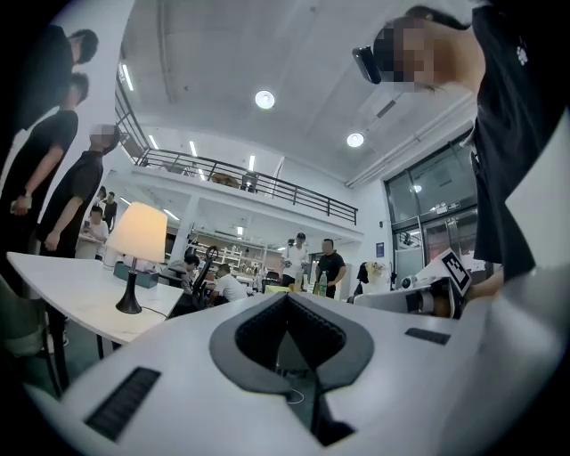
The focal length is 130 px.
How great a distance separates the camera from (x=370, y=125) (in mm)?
3138

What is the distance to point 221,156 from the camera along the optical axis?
207.58 inches

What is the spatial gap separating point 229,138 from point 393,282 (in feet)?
22.011

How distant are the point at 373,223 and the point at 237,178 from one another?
4687 mm

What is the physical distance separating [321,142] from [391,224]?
12.708 ft

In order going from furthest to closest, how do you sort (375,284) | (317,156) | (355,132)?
(317,156)
(355,132)
(375,284)

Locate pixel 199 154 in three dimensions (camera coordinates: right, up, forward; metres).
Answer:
(-3.900, 3.392, 5.167)

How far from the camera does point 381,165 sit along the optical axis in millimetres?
3857

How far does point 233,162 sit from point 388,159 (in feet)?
20.326

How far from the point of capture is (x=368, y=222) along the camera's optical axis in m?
4.387

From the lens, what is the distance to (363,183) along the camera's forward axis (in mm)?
4927

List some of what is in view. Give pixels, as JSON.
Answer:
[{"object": "white table", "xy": [61, 284]}, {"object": "lamp", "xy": [136, 233]}]

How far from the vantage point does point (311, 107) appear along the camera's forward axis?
131.67 inches

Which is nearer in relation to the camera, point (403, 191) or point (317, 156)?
point (403, 191)

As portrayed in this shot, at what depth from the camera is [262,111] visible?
3.636 meters

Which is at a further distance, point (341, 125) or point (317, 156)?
point (317, 156)

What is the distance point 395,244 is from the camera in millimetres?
3579

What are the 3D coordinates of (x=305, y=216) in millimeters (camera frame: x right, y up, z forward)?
(601, 322, 3899)
